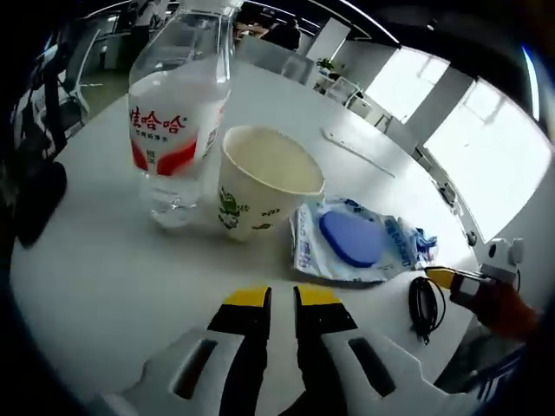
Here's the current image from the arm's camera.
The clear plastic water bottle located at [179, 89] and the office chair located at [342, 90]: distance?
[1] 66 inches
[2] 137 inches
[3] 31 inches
[2] 137 inches
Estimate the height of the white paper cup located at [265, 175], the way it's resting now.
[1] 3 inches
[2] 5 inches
[1] 3 inches
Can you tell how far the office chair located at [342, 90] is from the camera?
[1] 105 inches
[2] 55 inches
[1] 105 inches
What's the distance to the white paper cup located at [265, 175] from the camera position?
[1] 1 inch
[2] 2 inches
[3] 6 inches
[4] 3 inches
[3] 6 inches
